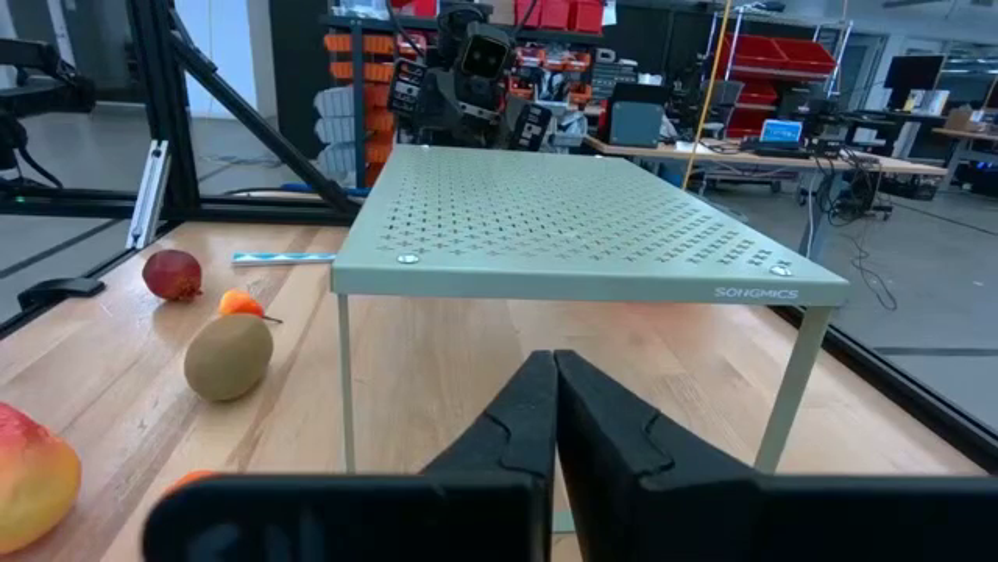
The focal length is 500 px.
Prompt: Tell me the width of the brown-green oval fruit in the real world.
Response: ~0.063 m

